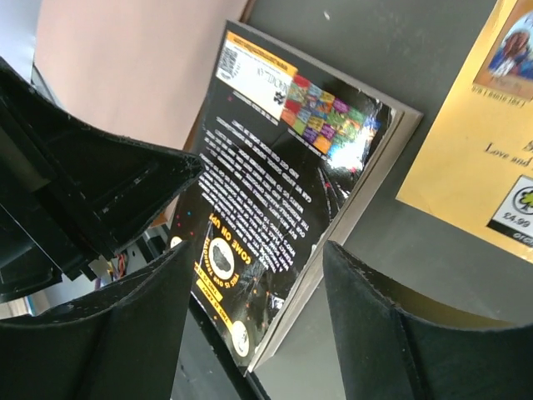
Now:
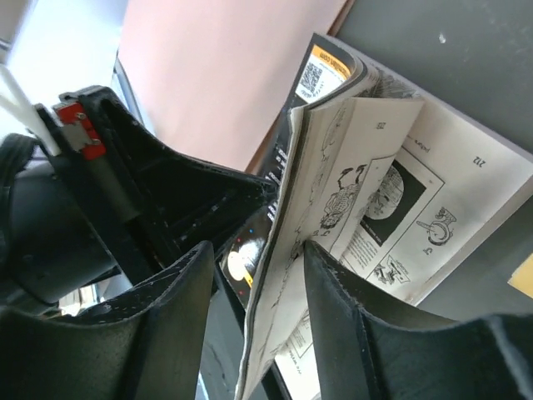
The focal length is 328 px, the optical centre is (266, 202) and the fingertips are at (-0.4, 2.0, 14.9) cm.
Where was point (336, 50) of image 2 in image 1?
[247, 34]
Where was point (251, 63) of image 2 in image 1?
[173, 56]
